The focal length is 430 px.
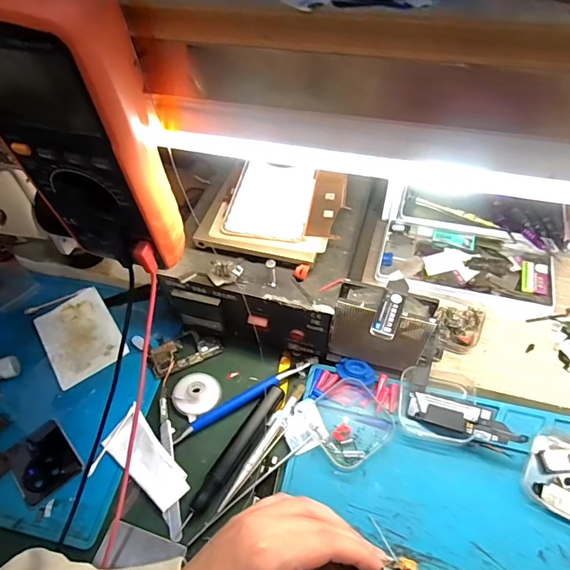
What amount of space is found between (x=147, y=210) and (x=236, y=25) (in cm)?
11.3

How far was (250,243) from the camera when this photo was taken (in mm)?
379

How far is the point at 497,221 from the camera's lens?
503 millimetres

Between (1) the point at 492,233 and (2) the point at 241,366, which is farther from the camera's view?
(1) the point at 492,233

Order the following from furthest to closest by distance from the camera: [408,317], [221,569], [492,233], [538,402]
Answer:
[492,233] > [538,402] > [408,317] > [221,569]

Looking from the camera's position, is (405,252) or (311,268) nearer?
(311,268)

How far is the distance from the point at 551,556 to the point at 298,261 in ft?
0.96

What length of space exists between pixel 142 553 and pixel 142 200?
26.9 cm

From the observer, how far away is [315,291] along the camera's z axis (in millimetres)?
367

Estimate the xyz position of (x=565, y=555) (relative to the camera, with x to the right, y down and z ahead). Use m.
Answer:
(0.205, 0.198, 0.312)

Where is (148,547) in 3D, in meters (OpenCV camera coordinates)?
(-0.107, 0.207, 0.320)

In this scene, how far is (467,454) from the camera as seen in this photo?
361 millimetres

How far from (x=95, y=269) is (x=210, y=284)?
0.19m

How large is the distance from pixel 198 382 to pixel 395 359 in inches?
7.24

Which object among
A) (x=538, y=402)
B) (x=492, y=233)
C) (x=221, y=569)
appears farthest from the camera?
(x=492, y=233)

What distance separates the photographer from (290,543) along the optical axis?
25.8 cm

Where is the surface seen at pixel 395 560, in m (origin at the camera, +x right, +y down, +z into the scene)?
(0.080, 0.199, 0.302)

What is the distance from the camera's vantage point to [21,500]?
1.118 feet

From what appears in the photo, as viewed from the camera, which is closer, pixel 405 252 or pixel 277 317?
pixel 277 317

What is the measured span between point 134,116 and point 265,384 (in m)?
0.26

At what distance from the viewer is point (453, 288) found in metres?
0.46

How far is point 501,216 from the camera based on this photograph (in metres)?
0.51

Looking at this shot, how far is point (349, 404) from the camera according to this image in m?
0.39
